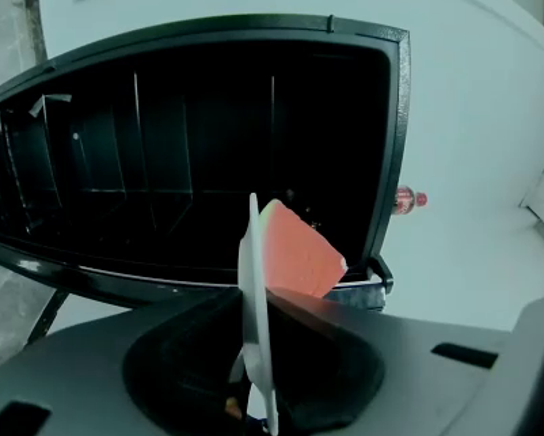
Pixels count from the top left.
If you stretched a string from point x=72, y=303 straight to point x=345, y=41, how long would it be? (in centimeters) 113.9 centimeters.
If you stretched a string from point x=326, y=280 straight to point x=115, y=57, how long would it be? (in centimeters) 34.8 centimeters.
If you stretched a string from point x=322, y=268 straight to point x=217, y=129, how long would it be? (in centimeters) 46.0 centimeters.
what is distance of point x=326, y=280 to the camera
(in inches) 6.1 inches.
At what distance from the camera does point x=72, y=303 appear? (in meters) 0.597 meters.
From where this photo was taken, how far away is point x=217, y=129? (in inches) 19.1 inches.
